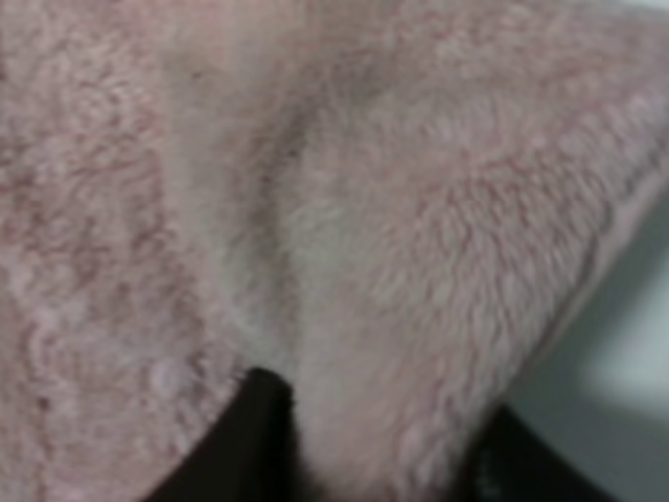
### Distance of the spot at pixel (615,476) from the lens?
11.4 centimeters.

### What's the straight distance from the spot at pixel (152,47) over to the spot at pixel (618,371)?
10.4 centimeters.

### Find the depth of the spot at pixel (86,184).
12.3 centimeters.

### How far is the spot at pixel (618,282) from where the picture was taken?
10.8 centimeters.

